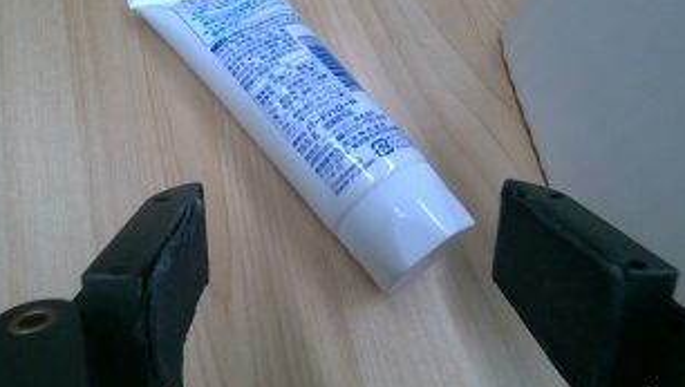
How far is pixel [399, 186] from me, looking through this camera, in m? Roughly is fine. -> Somewhere near 0.15 m.
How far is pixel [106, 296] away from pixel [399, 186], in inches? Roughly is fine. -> Estimated: 4 in.
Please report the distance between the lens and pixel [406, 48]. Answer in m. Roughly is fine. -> 0.22 m from the camera.
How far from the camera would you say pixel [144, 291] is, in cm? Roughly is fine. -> It's roughly 6 cm from the lens.
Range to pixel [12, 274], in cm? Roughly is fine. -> I'd estimate 15 cm.
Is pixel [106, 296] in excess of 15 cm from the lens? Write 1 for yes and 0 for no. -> 0
